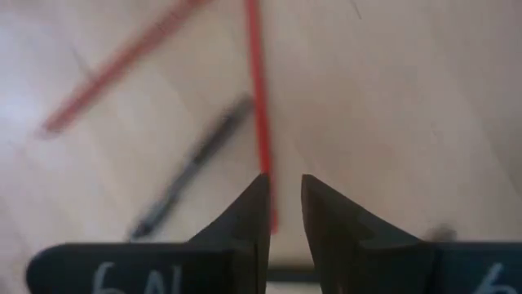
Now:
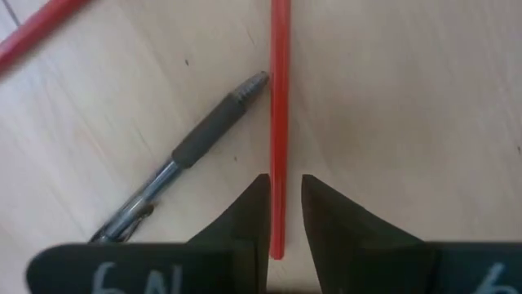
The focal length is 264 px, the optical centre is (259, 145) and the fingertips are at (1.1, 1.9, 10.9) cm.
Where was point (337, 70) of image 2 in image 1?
[299, 91]
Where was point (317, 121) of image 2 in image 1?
[291, 129]
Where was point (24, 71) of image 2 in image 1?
[91, 109]
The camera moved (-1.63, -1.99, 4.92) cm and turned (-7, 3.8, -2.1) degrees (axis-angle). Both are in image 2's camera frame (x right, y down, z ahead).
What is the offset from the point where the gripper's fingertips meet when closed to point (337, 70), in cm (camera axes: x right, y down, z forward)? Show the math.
Same point in image 1: (299, 91)
Lens distortion: small
With the camera's turn undone = (299, 91) rotated by (7, -3.8, 2.1) degrees = (285, 58)
Parallax in x = 285 - 337 = -52 px
Pixels from centre = 285 - 259 = 26 px
Depth = (focal length × move right - pixels from centre × move ahead) / parallax = (264 × (-1.63) - 26 × 4.92) / (-52) = (-430.32 - 127.92) / (-52) = -558.24 / (-52) = 10.7 cm
Right of the camera = (x - centre x) × depth / focal length = (337 - 259) × 10.7 / 264 = 3.2 cm
Down from the camera = (y - centre y) × depth / focal length = (70 - 145) × 10.7 / 264 = -3.0 cm
From the fingertips = (right, down, depth) - fingertips = (3.2, -3.0, 10.7) - (1.1, 1.9, 10.9) = (2.1, -4.9, -0.2) cm
Between the fingers? no
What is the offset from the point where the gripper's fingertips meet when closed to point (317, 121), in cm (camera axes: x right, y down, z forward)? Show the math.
Same point in image 1: (291, 129)
Lens distortion: small
With the camera's turn undone = (291, 129) rotated by (7, -3.8, 2.1) degrees = (275, 97)
Parallax in x = 275 - 317 = -42 px
Pixels from centre = 275 - 259 = 16 px
Depth = (focal length × move right - pixels from centre × move ahead) / parallax = (264 × (-1.63) - 16 × 4.92) / (-42) = (-430.32 - 78.72) / (-42) = -509.04 / (-42) = 12.1 cm
Right of the camera = (x - centre x) × depth / focal length = (317 - 259) × 12.1 / 264 = 2.7 cm
Down from the camera = (y - centre y) × depth / focal length = (121 - 145) × 12.1 / 264 = -1.1 cm
From the fingertips = (right, down, depth) - fingertips = (2.7, -1.1, 12.1) - (1.1, 1.9, 10.9) = (1.6, -3.0, 1.2) cm
Between the fingers? no
